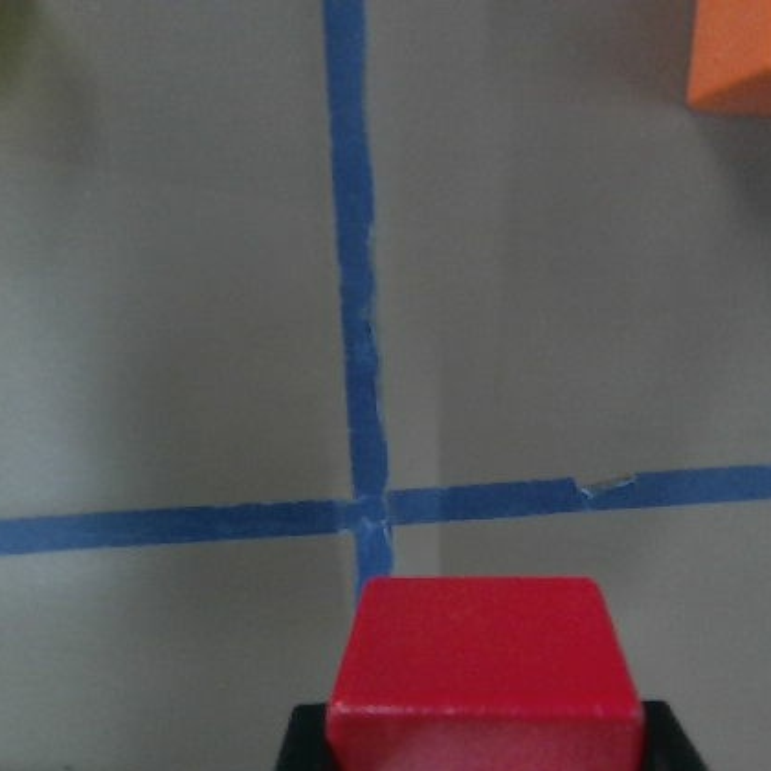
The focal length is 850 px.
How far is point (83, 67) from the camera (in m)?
0.202
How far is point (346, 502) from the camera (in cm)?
22.6
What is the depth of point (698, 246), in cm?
21.5
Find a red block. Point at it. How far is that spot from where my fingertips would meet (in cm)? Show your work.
Where the fingertips would meet: pixel (476, 749), depth ≈ 16.0 cm
Red block: pixel (485, 711), depth ≈ 13.2 cm
Forward = object depth - fingertip depth = 13.2 - 16.0 = -2.8 cm
Right of the fingertips ≈ -0.1 cm
Down from the fingertips ≈ -1.6 cm
Straight-line distance = sqrt(forward^2 + right^2 + down^2) = sqrt((-2.8)^2 + (-0.1)^2 + (-1.6)^2) = 3.2 cm
